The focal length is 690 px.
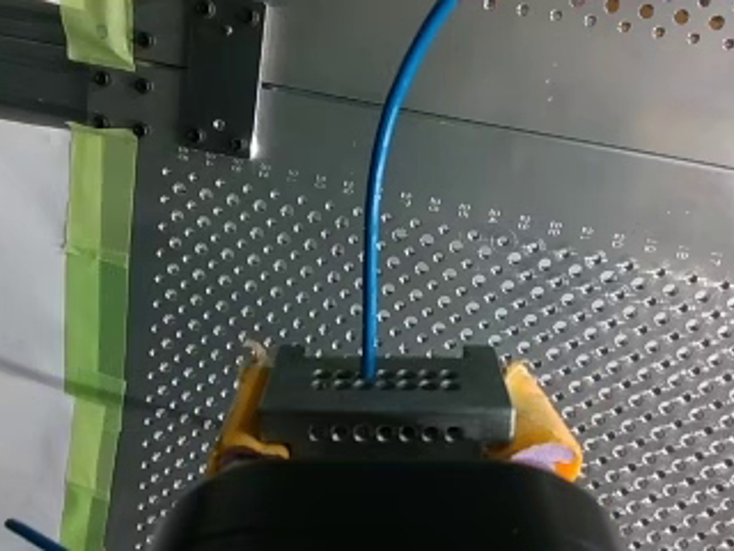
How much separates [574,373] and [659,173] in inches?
5.60

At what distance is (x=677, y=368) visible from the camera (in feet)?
1.499

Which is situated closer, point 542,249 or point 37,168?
point 542,249

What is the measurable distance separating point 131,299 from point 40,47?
0.187 metres

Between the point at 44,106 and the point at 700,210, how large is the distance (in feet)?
1.474

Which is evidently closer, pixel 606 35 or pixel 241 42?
pixel 606 35

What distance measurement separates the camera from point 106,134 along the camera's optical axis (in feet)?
1.614

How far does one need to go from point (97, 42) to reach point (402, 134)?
21.6cm

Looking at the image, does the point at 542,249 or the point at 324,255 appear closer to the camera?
the point at 542,249

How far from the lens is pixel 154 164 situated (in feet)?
1.611

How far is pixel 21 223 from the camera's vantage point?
0.526m

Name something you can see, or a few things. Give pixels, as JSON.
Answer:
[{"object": "connector", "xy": [386, 402]}]

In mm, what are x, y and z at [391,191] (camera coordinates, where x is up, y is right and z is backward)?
(56, 16, -463)

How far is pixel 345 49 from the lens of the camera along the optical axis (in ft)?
1.462

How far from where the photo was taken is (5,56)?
1.628 feet

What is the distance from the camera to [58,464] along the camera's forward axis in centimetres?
58.0

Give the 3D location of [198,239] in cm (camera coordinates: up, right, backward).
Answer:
(2.6, -12.1, -50.0)

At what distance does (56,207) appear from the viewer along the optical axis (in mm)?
516
